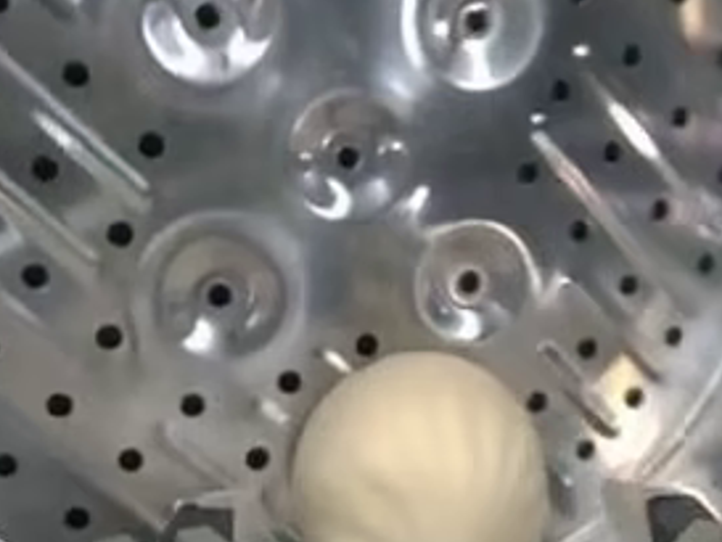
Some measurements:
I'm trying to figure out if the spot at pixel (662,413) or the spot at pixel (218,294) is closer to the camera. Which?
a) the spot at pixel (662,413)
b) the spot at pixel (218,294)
b
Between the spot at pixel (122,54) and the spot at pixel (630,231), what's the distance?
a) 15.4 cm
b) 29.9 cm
a
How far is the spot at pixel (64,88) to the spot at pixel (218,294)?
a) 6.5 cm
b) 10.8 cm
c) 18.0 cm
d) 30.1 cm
a
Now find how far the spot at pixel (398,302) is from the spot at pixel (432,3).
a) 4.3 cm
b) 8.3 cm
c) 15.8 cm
b
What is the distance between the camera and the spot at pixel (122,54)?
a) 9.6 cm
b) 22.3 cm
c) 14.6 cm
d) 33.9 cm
b
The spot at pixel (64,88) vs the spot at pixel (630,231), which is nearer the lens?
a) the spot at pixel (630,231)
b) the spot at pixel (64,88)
b
